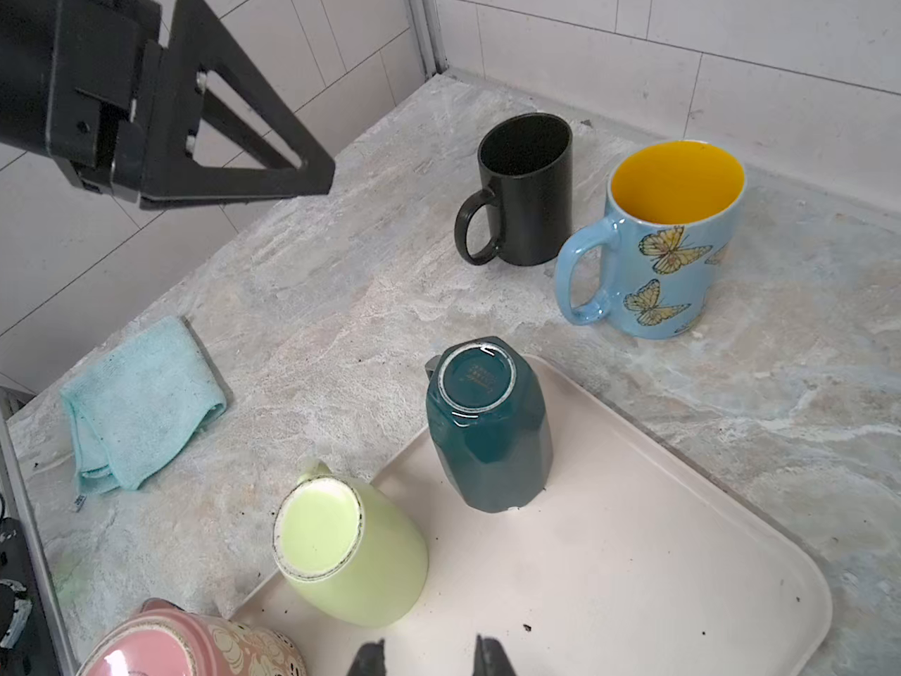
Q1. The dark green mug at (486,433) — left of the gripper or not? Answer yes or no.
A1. no

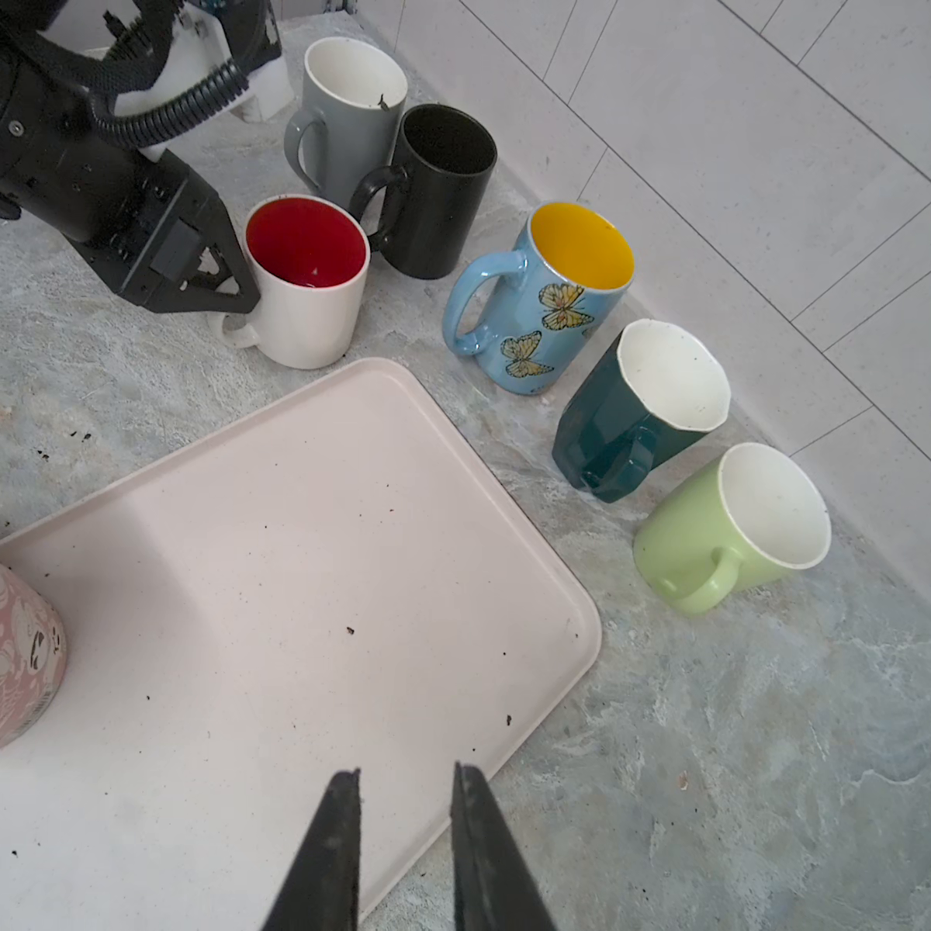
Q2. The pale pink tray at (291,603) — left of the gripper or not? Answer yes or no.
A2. yes

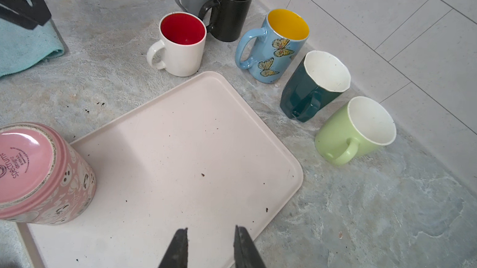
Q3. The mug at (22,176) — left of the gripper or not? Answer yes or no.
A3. yes

